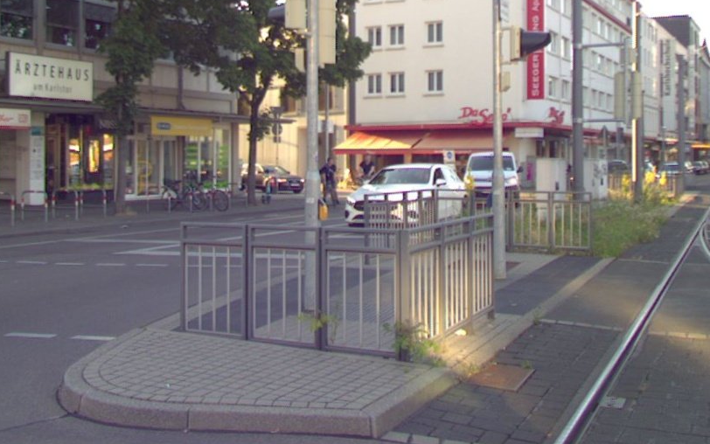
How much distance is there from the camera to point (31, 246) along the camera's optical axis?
18504 millimetres

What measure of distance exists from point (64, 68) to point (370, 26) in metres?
29.5

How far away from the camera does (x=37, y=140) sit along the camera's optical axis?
1068 inches

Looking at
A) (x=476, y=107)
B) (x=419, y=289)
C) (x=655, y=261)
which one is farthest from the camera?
(x=476, y=107)

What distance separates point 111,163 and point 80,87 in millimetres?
4256

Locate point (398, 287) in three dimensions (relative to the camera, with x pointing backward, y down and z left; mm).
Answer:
(-10568, 740, -508)

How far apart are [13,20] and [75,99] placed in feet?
10.1

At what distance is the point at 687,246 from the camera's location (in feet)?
55.6

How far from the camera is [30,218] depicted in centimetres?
2572

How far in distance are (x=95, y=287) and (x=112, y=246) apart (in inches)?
300

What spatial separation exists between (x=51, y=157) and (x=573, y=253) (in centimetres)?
2105

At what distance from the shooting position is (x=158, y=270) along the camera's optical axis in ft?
42.7

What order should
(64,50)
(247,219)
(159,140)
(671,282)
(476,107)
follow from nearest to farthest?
(671,282)
(247,219)
(159,140)
(64,50)
(476,107)

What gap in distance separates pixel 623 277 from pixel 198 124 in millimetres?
22260

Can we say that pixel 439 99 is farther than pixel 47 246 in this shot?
Yes

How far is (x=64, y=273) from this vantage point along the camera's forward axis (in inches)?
507

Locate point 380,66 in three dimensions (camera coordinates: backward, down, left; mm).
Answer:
(-52477, -9162, -1557)

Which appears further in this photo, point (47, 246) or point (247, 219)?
point (247, 219)

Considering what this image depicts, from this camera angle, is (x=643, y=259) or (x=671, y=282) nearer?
(x=671, y=282)

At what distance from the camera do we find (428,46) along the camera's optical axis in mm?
51448

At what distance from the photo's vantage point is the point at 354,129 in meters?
53.5

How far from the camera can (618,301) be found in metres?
9.98

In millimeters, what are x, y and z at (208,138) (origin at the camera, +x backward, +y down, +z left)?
(-32644, -3088, 5559)
